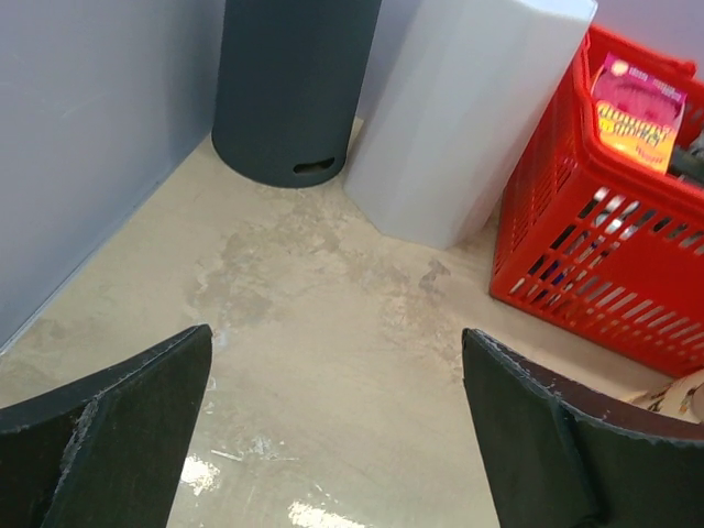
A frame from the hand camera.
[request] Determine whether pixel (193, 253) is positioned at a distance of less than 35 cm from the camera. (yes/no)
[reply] No.
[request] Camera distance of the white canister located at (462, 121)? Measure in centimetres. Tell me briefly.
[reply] 43.5 cm from the camera.
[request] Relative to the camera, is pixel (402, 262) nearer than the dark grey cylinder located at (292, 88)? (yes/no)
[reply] No.
